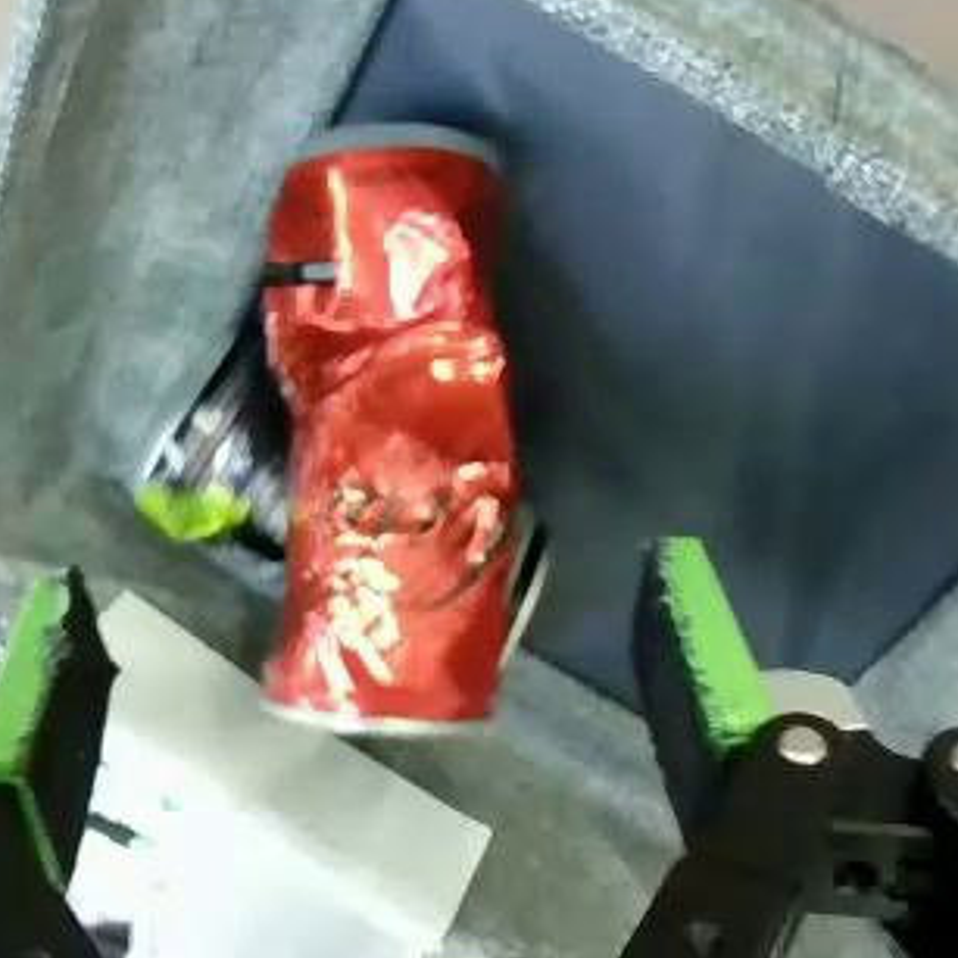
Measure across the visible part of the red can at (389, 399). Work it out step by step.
Physical size ≈ 12.8 cm
Edges: (388, 132), (392, 731)
Apparent size = sqrt((392 - 388)^2 + (731 - 132)^2) = 599 px
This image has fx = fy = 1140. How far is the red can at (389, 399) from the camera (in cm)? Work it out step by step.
Depth = focal length * physical size / apparent size = 1140 * 12.8 / 599 = 24.4 cm
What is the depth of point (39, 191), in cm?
24.0
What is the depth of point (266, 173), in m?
0.28
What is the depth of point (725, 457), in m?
0.28
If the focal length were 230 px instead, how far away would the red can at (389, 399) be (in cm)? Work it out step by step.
Depth = focal length * physical size / apparent size = 230 * 12.8 / 599 = 4.9 cm
